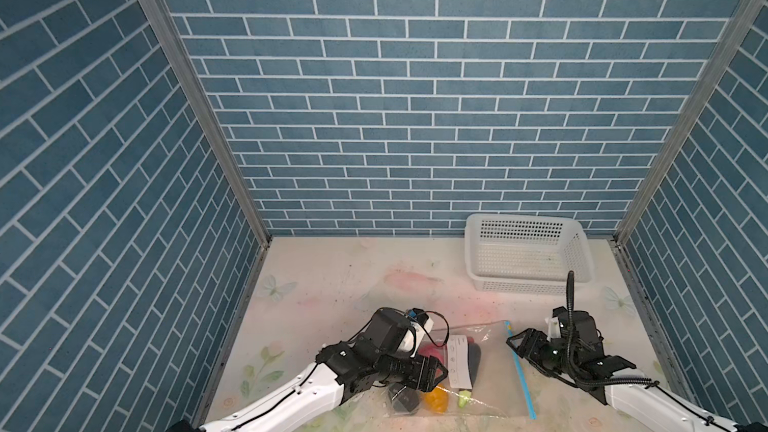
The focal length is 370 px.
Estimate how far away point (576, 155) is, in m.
1.04
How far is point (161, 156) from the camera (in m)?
0.80
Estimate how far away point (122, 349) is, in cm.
69.2
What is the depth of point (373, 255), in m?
1.21
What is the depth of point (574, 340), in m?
0.68
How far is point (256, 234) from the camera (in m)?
1.23
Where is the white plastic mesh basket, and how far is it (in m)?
(517, 253), 1.189 m
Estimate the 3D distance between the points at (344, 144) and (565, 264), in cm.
73.5
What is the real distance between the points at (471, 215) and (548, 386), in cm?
54.6
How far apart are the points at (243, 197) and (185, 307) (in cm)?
39.4
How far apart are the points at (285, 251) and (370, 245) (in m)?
0.27
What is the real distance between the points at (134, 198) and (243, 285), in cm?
47.4
